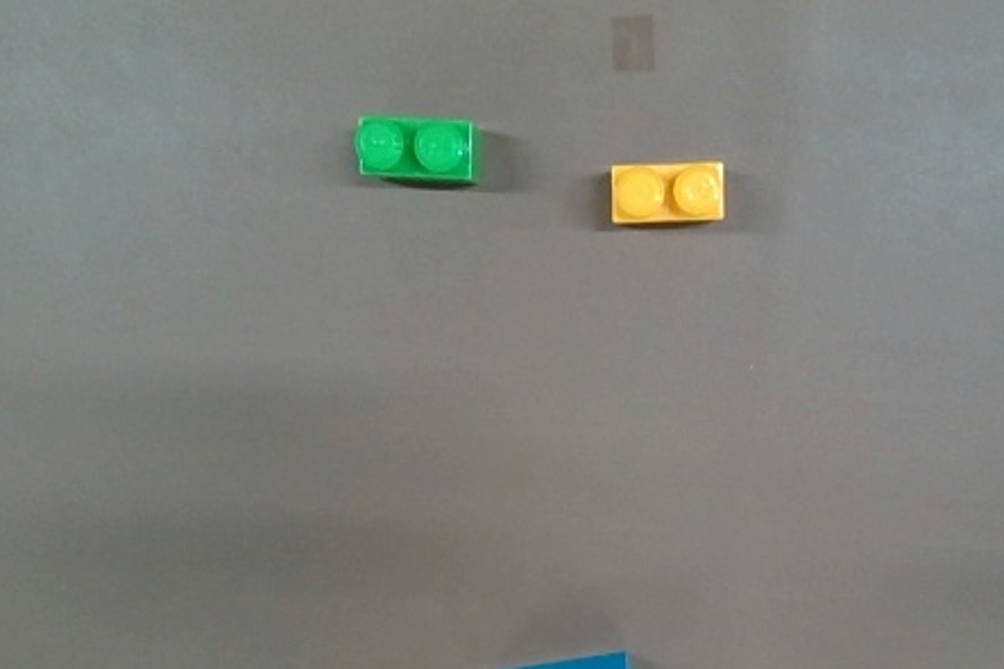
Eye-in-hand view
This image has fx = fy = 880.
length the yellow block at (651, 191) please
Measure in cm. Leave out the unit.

6.0

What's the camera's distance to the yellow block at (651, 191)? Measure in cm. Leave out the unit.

47.5

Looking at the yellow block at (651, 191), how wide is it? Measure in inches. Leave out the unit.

1.3

